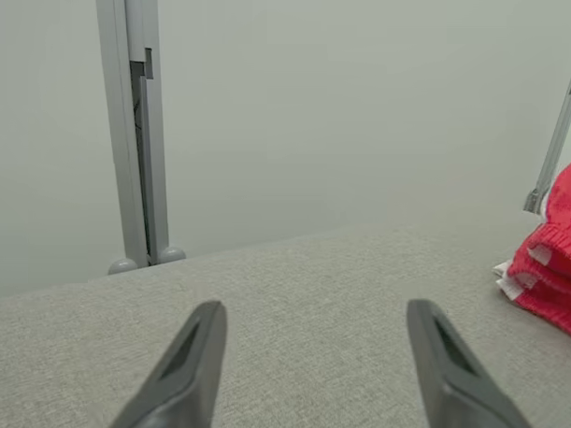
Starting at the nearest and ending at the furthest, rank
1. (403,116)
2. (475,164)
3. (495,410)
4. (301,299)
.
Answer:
(495,410) → (301,299) → (403,116) → (475,164)

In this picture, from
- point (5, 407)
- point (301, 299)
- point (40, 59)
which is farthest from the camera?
point (40, 59)

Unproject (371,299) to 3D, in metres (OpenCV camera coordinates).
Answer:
(0.061, 0.060, 0.316)

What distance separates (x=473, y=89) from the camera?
3.009 ft

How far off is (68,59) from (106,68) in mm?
39

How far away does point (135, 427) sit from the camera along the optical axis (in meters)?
0.068

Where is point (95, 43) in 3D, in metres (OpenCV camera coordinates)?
(-0.206, -0.184, 0.547)

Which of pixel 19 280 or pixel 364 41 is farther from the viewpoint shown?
pixel 364 41

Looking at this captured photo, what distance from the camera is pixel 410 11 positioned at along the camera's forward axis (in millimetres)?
773

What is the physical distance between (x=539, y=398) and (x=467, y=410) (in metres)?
0.199

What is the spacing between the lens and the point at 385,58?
779 mm

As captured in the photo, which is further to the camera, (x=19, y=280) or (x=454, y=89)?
(x=454, y=89)

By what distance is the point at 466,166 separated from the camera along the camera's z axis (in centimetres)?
99.5

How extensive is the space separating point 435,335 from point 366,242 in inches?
13.42

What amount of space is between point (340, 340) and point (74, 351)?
0.481ft

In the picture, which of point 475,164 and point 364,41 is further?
point 475,164

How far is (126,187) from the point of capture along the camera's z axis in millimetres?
617

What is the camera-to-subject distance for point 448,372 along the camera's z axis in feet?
0.257

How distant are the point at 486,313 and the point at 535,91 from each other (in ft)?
2.974

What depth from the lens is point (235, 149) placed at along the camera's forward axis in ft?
2.264

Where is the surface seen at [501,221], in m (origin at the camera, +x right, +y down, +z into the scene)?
(0.254, 0.007, 0.524)

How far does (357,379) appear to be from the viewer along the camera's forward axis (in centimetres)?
23.0

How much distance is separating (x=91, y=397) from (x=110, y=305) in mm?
98
